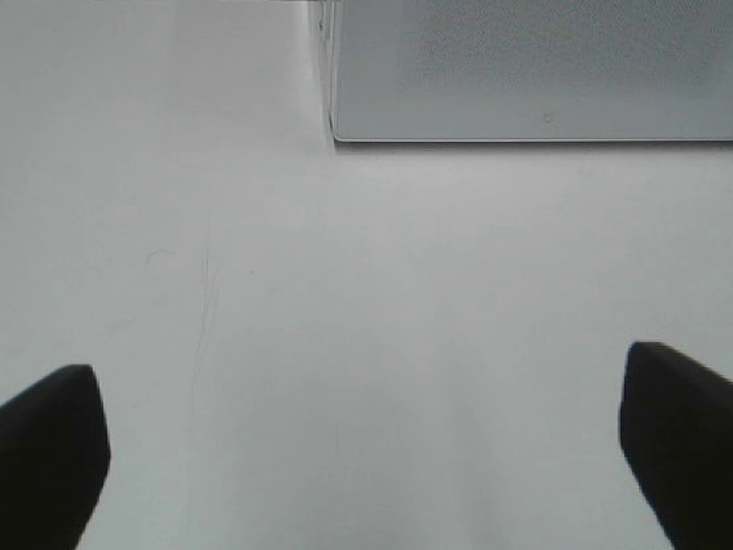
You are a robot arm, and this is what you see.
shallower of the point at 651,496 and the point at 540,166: point at 651,496
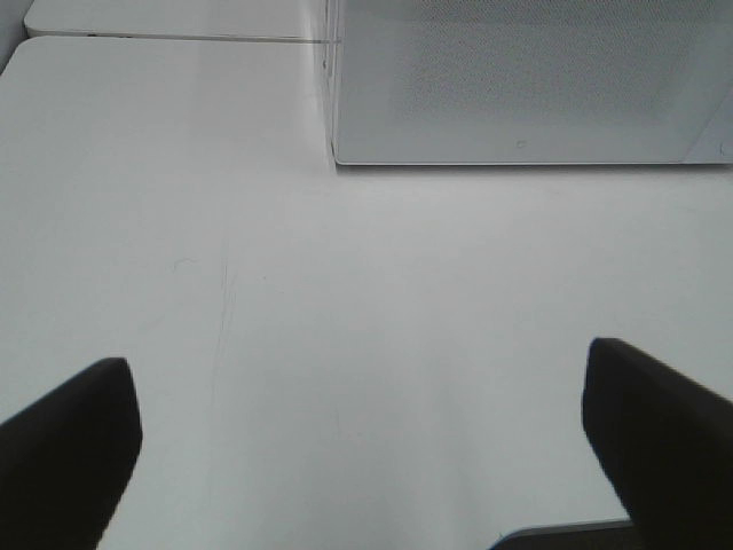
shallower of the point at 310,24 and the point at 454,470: point at 454,470
